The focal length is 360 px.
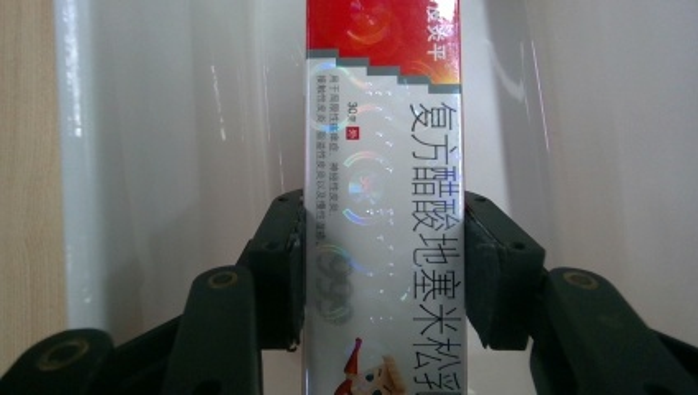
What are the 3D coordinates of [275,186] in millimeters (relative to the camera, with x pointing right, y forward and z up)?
(-39, 192, 5)

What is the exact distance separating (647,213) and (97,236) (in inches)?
11.73

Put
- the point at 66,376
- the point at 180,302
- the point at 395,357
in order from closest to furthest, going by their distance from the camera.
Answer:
the point at 66,376 < the point at 395,357 < the point at 180,302

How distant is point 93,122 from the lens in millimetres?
193

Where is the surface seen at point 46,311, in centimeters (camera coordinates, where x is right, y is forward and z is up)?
(-15.8, 18.6, -6.0)

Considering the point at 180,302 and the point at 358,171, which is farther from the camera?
the point at 180,302

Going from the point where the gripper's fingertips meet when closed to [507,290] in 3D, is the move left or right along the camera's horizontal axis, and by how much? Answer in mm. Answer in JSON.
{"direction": "right", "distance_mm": 24}

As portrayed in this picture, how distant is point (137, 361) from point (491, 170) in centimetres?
18.1

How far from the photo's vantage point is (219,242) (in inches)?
7.49

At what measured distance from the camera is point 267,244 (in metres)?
0.07

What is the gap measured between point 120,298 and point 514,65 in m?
0.24

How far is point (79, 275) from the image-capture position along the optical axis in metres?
0.19

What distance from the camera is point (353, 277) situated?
8.7 centimetres

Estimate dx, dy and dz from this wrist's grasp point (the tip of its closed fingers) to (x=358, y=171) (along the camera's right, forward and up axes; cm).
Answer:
(-0.6, -2.4, 1.3)

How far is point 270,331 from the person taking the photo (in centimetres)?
7.8

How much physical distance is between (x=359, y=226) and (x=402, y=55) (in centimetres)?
4.4

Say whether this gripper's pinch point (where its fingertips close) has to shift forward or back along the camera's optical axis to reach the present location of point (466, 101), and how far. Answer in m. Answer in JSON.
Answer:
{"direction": "forward", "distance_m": 0.085}

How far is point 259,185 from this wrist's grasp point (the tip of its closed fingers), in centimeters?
9.9

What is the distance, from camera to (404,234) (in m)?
0.09

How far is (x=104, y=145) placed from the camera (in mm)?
192

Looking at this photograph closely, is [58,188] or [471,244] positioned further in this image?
[58,188]

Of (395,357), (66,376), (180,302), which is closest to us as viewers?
(66,376)

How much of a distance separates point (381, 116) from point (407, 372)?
62 mm

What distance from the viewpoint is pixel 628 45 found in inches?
7.90

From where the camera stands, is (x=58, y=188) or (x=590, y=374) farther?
(x=58, y=188)

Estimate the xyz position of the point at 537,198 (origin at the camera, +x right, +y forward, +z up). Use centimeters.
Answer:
(10.3, 19.5, -0.1)

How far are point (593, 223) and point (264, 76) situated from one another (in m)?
0.20
